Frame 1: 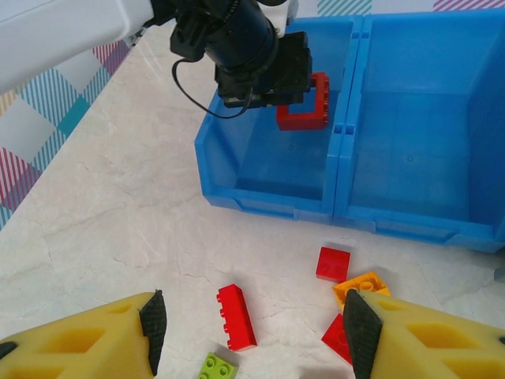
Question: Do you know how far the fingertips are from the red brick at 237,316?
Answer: 9.6 in

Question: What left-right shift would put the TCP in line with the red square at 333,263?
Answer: right: 3.5 in

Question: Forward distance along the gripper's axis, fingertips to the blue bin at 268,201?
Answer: 9.3 in

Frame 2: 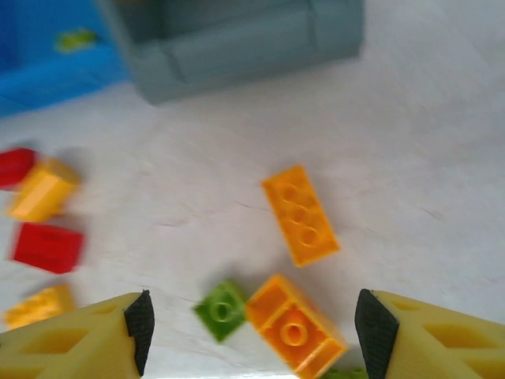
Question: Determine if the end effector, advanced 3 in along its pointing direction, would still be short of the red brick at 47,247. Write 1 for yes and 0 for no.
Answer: 1

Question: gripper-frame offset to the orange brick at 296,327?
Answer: right: 1.1 in, down: 3.4 in, forward: 2.5 in

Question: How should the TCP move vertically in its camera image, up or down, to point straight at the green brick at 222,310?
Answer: down

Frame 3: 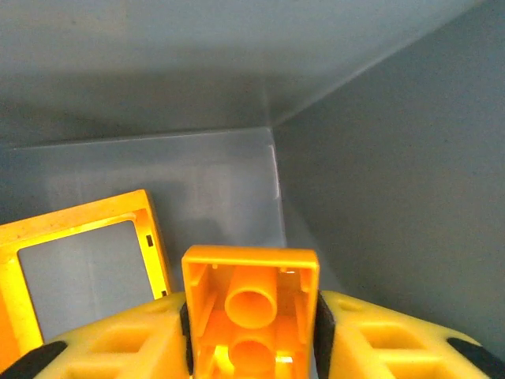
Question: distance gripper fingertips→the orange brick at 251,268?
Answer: 0.9 in

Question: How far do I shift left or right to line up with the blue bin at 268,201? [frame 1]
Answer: right: 0.8 in

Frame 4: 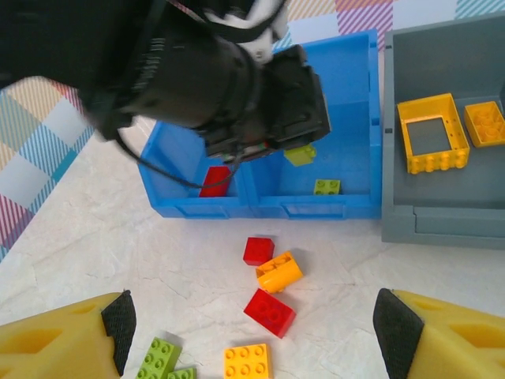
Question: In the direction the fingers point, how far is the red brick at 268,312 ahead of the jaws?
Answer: 6.9 in

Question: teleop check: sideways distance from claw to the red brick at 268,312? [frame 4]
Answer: right: 0.8 in

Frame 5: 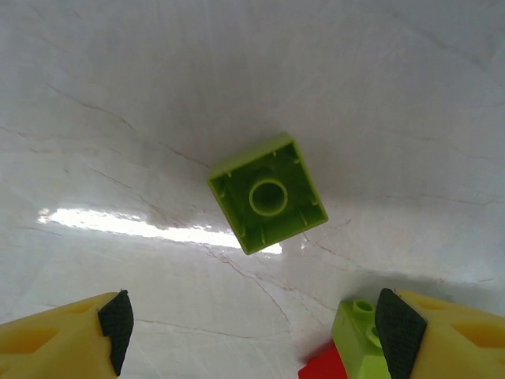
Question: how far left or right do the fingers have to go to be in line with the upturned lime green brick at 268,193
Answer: right: 0.2 in

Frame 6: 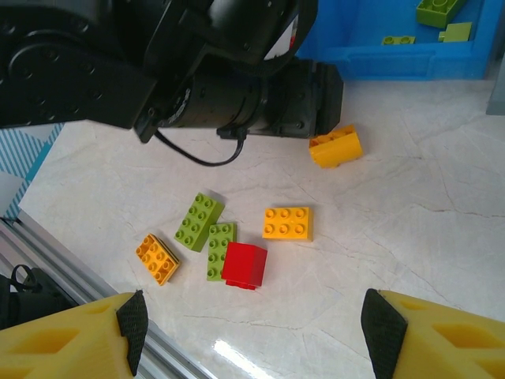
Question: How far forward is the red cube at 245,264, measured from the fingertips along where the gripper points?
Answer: 6.8 in

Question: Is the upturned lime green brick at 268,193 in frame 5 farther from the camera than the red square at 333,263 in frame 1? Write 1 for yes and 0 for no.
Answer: 0

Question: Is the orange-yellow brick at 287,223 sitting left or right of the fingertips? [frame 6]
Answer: right

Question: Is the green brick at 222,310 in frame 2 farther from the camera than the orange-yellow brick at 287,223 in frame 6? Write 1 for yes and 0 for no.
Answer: 0

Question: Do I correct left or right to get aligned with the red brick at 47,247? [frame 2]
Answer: left

